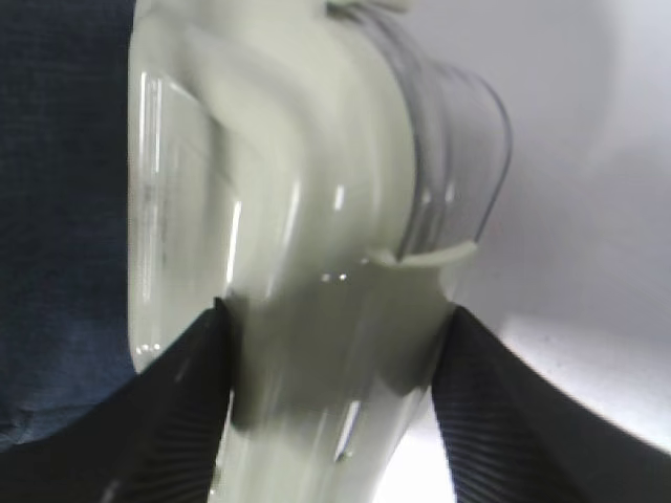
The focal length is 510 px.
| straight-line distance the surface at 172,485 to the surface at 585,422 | 6.0 centimeters |
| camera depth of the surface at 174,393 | 8.1 centimeters |
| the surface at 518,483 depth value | 7.2 centimeters |
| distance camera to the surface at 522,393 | 8.1 centimeters |
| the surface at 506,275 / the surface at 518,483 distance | 6.4 centimeters |
